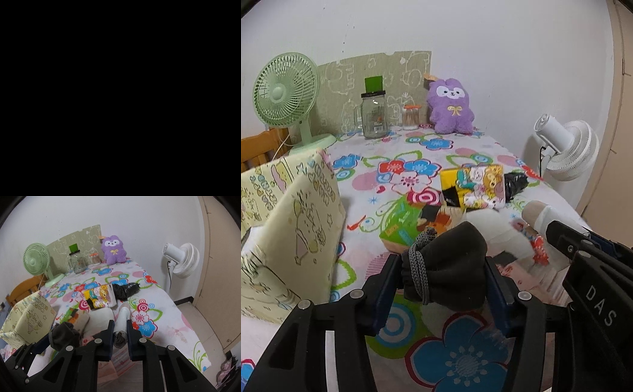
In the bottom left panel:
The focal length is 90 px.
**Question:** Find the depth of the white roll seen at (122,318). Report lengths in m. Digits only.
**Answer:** 0.121

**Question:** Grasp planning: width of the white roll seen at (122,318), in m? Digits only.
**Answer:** 0.015

